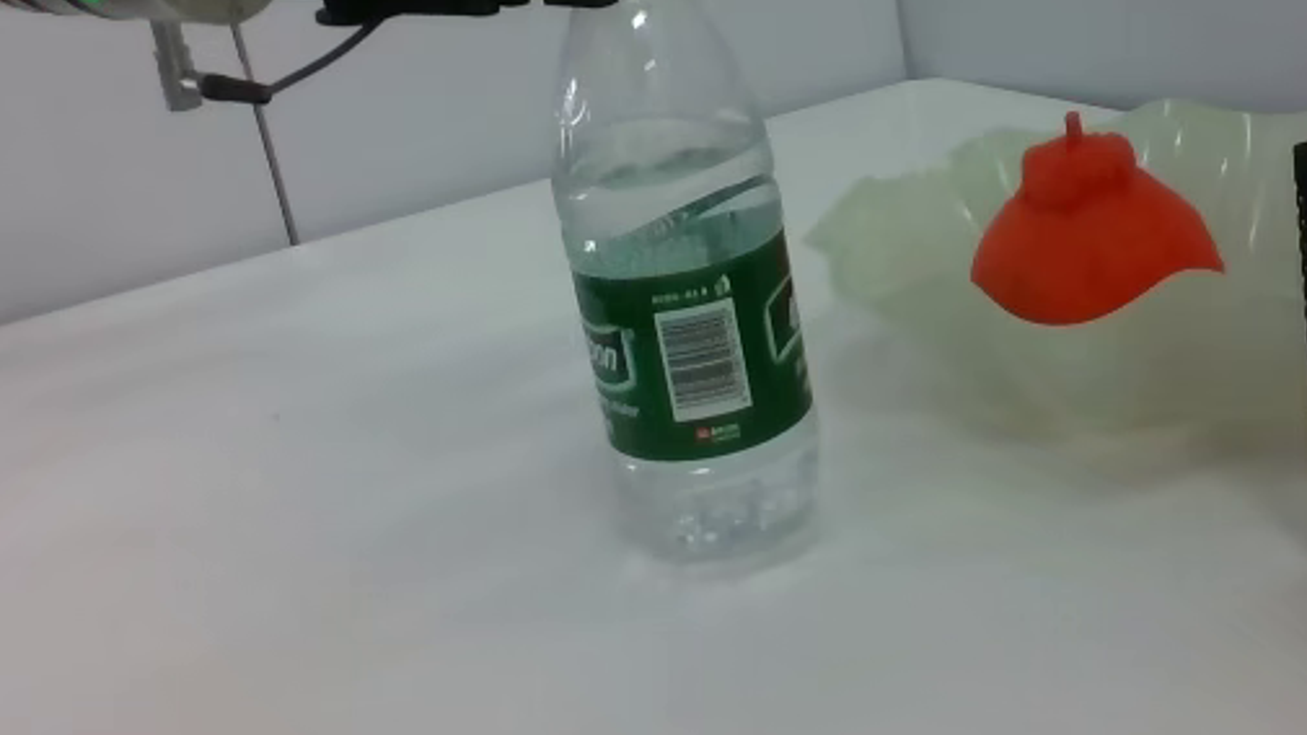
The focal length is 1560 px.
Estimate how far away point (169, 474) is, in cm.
57.5
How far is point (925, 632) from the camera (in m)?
0.391
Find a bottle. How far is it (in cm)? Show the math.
Position in the image: (666, 192)
Opposite edges: (566, 242), (779, 200)
Size in the image = √((779 − 566)² + (242 − 200)²) = 217 px
True size ≈ 5.8 cm
Distance from the camera = focal length × true size / size in the image = 1560 × 5.8 / 217 = 41.7 cm
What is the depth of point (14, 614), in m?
0.485
